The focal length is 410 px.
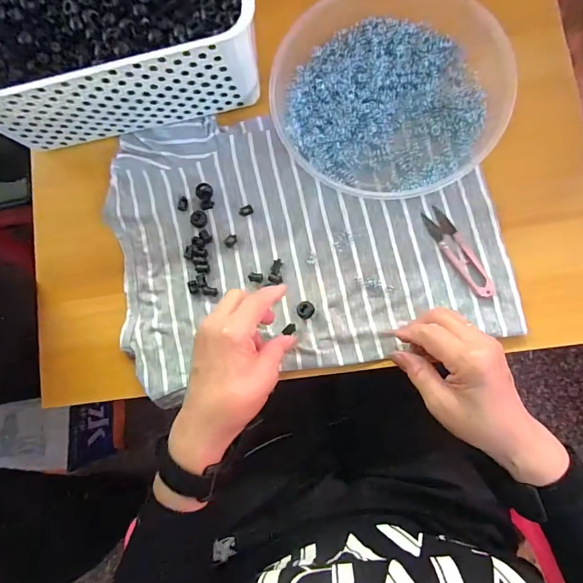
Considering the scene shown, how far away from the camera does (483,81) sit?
410mm

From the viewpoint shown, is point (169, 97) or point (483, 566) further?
point (169, 97)

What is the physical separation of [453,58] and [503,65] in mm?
67

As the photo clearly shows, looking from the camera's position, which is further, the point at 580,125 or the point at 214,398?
the point at 580,125

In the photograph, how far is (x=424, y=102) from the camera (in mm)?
422

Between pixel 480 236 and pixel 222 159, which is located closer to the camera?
pixel 480 236

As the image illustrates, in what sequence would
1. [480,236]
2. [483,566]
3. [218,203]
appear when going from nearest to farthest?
[483,566]
[480,236]
[218,203]

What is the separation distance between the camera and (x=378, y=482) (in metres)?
0.454

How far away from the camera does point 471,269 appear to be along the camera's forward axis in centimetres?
39.7

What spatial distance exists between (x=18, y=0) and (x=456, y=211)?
1.608 feet

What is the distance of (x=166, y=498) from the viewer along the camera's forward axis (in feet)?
1.056

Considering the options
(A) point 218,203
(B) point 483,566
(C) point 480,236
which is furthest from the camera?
(A) point 218,203

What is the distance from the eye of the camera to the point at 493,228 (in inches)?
15.72

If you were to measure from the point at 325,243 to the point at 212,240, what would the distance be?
0.393ft

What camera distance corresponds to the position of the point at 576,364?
86.3 cm

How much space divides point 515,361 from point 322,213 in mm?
673

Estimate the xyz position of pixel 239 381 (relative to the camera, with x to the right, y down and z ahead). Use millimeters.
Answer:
(-41, 71, 324)

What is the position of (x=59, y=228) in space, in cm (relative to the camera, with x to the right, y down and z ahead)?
(-26.0, -7.0, 47.4)

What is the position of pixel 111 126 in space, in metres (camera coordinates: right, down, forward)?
(-0.191, -0.175, 0.453)

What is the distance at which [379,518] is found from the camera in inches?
16.98

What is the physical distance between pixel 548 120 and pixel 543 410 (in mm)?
673

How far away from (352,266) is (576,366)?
2.411 ft

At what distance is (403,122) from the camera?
0.426 metres
